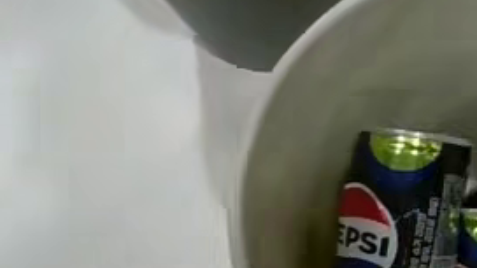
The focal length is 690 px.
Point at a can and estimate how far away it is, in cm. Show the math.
Position in the image: (397, 216)
Edge pixels: (337, 243), (455, 260)
Size in pixels = √((455 - 337)² + (260 - 243)²) = 119 px
Real size ≈ 5.3 cm
Depth = focal length · real size / size in pixels = 690 · 5.3 / 119 = 30.7 cm
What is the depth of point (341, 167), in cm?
34.7
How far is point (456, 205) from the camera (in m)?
0.31
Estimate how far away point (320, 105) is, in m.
0.32
